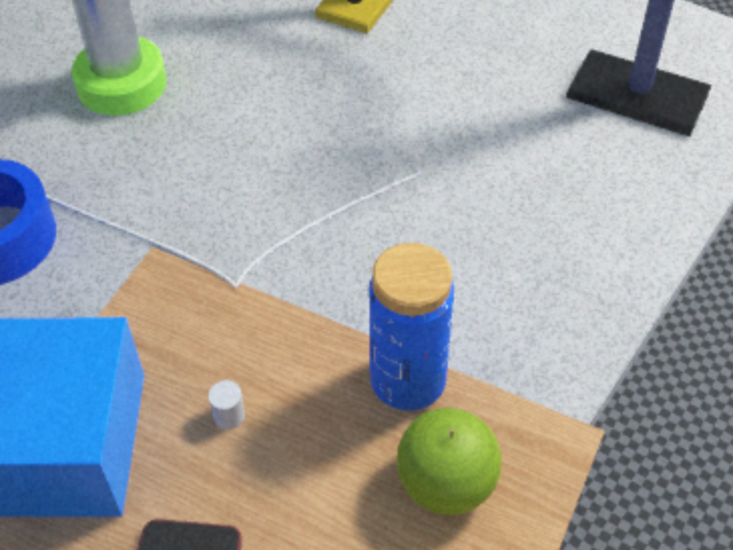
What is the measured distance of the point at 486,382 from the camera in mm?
850

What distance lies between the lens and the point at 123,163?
0.997 metres

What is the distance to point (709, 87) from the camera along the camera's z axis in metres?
1.032

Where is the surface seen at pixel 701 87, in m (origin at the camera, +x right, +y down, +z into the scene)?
(0.326, -0.183, 1.031)

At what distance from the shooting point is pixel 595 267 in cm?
91.7

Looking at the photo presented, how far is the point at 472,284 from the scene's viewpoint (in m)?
0.908

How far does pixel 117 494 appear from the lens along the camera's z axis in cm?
76.6

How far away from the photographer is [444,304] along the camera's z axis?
0.741 metres

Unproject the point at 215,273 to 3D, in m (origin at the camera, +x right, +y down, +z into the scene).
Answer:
(-0.131, -0.001, 0.915)

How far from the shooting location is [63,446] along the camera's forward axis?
72.5 centimetres

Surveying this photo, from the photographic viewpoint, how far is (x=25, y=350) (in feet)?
2.532

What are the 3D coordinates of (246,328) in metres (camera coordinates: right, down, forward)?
(-0.101, 0.043, 0.882)
